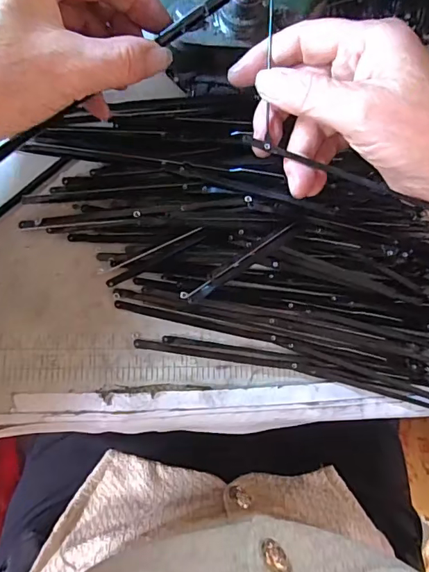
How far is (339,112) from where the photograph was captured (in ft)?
0.67

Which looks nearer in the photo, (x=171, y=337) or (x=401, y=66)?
(x=401, y=66)

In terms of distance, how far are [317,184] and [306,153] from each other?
0.056 ft

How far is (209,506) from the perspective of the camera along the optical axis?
0.32 meters

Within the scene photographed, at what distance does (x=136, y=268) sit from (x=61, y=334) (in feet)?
0.18

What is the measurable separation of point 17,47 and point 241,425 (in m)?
0.21

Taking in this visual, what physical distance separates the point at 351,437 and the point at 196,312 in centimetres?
24.6

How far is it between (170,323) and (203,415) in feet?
0.18

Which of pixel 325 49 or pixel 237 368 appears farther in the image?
pixel 237 368

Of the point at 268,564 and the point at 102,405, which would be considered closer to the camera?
the point at 268,564

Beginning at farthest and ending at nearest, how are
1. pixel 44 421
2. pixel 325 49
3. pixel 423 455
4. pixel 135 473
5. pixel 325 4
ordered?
pixel 423 455 > pixel 135 473 > pixel 325 4 > pixel 44 421 > pixel 325 49

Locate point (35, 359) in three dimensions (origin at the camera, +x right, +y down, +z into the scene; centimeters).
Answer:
(-9.7, 4.0, 25.2)

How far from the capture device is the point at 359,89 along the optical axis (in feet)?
0.65

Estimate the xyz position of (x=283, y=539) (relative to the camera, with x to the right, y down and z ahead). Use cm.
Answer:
(3.5, 12.9, 24.3)

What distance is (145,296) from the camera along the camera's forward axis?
264mm

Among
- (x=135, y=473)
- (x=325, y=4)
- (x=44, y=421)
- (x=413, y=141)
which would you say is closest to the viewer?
(x=413, y=141)

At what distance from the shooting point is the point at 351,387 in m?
0.27

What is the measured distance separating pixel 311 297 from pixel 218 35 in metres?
0.16

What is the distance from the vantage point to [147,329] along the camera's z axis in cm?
26.2

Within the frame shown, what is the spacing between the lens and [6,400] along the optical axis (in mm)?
247

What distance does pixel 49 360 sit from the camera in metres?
0.25

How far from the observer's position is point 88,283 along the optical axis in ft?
0.85

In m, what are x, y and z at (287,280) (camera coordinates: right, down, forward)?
(0.043, -0.003, 0.273)
